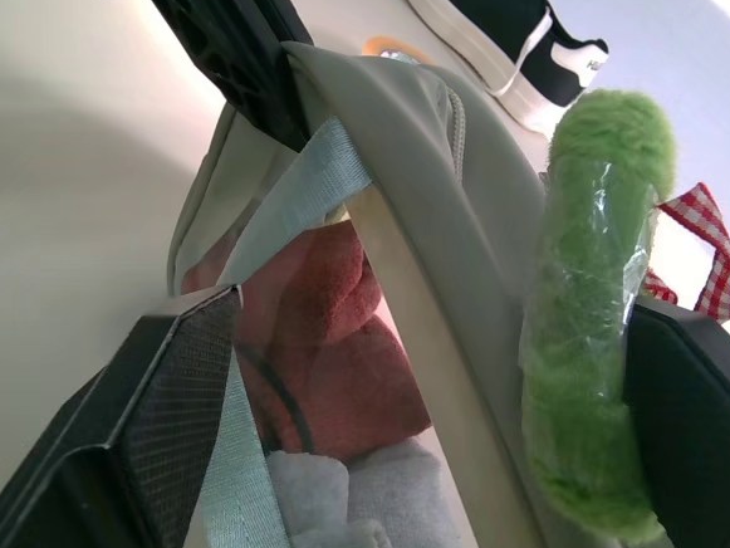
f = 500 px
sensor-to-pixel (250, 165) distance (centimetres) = 16.2
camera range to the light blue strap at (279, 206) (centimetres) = 12.8
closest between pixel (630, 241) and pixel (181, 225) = pixel (630, 241)
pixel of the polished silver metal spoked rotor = No polished silver metal spoked rotor in view.
